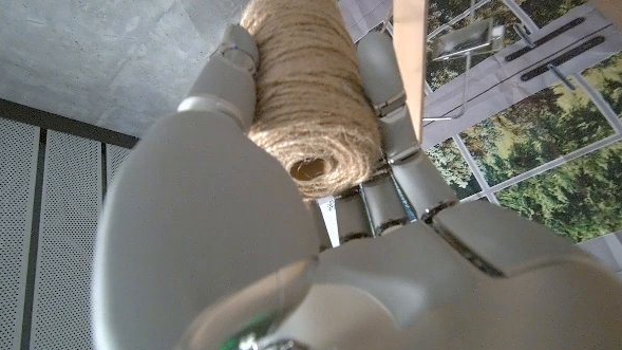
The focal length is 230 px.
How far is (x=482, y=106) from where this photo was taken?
0.463 meters

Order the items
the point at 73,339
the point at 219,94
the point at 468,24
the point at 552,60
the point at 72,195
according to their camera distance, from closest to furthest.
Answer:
the point at 219,94
the point at 552,60
the point at 468,24
the point at 73,339
the point at 72,195

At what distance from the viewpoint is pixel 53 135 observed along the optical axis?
101.5 cm

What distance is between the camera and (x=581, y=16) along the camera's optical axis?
423mm

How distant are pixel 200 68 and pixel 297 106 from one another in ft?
3.949

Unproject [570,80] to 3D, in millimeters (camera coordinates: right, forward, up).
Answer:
(453, 411, 151)

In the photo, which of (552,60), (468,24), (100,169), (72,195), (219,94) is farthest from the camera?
(100,169)

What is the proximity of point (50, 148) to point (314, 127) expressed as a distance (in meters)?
1.412

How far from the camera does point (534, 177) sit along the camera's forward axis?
0.410 metres

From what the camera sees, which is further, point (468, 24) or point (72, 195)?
point (72, 195)

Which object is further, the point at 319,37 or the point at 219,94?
the point at 319,37

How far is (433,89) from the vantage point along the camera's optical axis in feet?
1.685

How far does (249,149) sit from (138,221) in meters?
0.028

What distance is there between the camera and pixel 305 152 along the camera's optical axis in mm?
98

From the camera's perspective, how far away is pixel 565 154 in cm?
39.5

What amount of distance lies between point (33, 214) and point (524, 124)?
1477 mm

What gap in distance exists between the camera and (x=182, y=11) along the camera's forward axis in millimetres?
885

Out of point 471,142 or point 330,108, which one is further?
point 471,142

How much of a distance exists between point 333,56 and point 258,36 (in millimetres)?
36

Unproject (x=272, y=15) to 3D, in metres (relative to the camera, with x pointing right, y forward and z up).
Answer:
(-0.017, 0.108, 0.067)

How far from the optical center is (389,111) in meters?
0.104

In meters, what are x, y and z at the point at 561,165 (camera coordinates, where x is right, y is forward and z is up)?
(0.422, 0.395, 0.015)

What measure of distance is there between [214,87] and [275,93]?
2.4 cm
